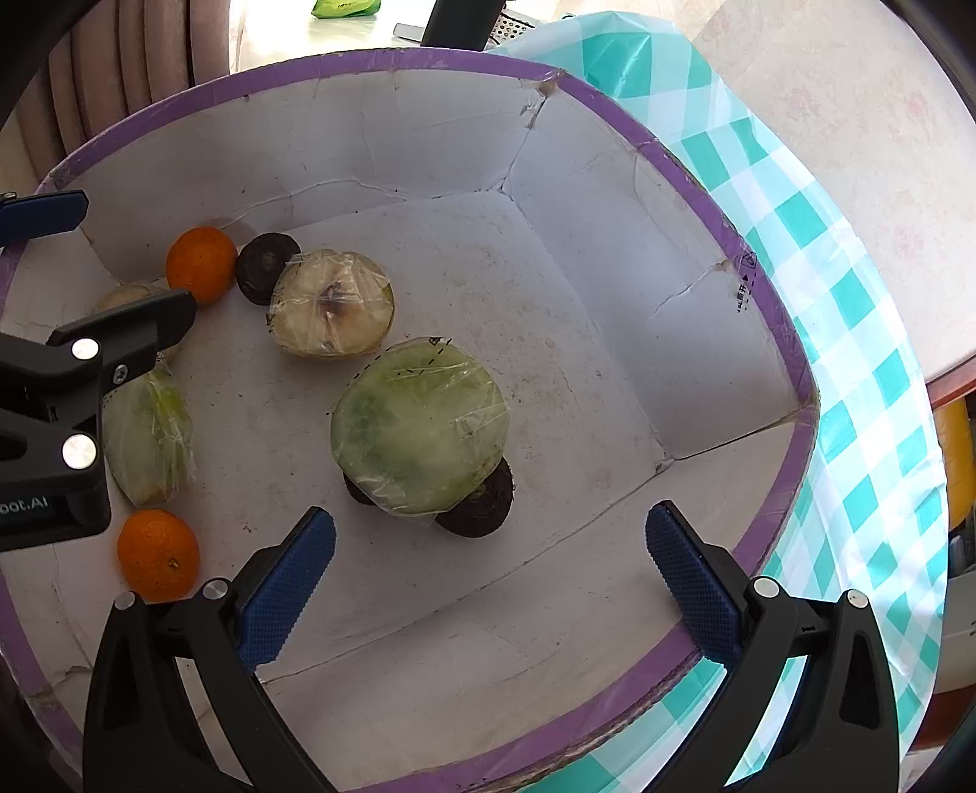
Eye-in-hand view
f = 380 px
Width-wise, the plastic-wrapped green fruit at pixel (421, 422) comes in at 61 mm.
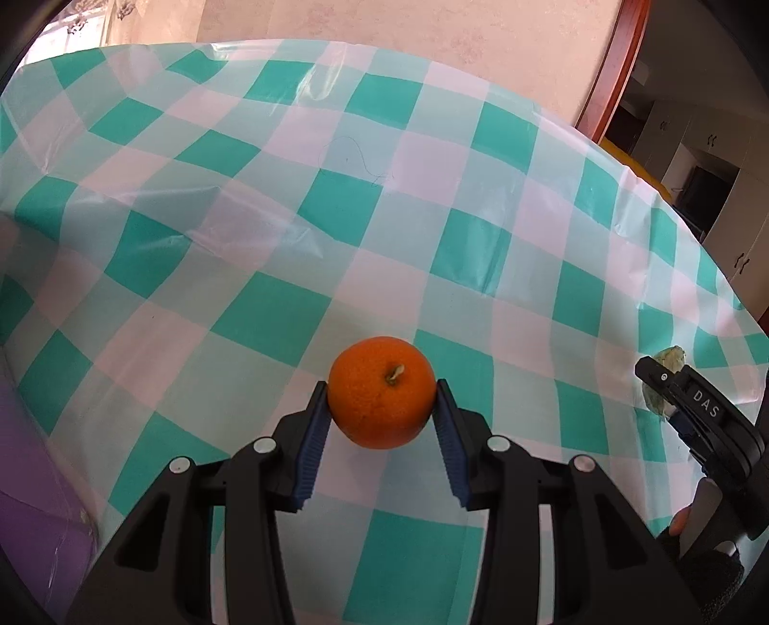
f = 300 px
Width-wise, the orange comes in at 39 mm.
